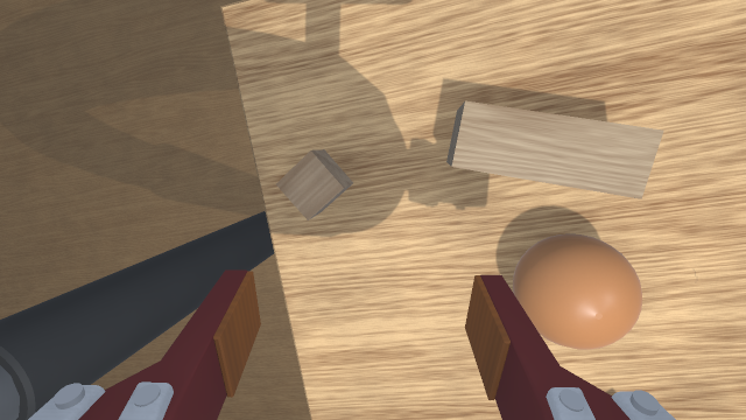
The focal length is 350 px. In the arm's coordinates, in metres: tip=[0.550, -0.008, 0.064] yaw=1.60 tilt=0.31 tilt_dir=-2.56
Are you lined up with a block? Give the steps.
Block: at (314, 183)
Going straight down, the gripper lands at: (393, 227)
Offset right in the picture ≈ -0.043 m
Offset up in the picture ≈ 0.028 m
Picture right, in the arm's axes = (cos(yaw), sin(yaw)) = (cos(1.60), sin(1.60)) = (-0.029, 1.000)
Picture up, in the arm's axes = (-sin(yaw), cos(yaw)) = (-1.000, -0.029)
Move = offset right · picture right + offset up · picture up = -0.043 · (-0.029, 1.000) + 0.028 · (-1.000, -0.029) = (-0.027, -0.044) m
Goal = tip + move = (0.550, -0.008) + (-0.027, -0.044) = (0.523, -0.052) m
Distance to move = √((-0.027)² + (-0.044)²) = 0.052 m
Lined up (within 0.02 m)? 0.052 ≥ 0.02, so no
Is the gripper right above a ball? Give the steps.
Ball: at (578, 291)
Going straight down, the gripper lands at: (393, 227)
Offset right in the picture ≈ 0.087 m
Offset up in the picture ≈ -0.011 m
Picture right, in the arm's axes = (cos(yaw), sin(yaw)) = (cos(1.60), sin(1.60)) = (-0.029, 1.000)
Picture up, in the arm's axes = (-sin(yaw), cos(yaw)) = (-1.000, -0.029)
Move = offset right · picture right + offset up · picture up = 0.087 · (-0.029, 1.000) + (-0.011) · (-1.000, -0.029) = (0.008, 0.087) m
Goal = tip + move = (0.550, -0.008) + (0.008, 0.087) = (0.558, 0.079) m
Distance to move = √(0.008² + 0.087²) = 0.087 m
Lined up (within 0.02 m)? 0.087 ≥ 0.02, so no
